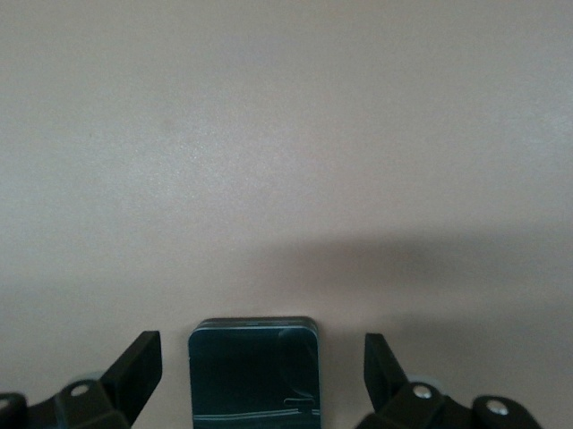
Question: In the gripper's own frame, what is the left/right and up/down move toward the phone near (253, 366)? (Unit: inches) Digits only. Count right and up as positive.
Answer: -0.3, -1.0

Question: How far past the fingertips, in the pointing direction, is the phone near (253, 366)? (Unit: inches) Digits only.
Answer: 0.9

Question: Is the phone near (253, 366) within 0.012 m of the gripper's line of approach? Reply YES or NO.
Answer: NO

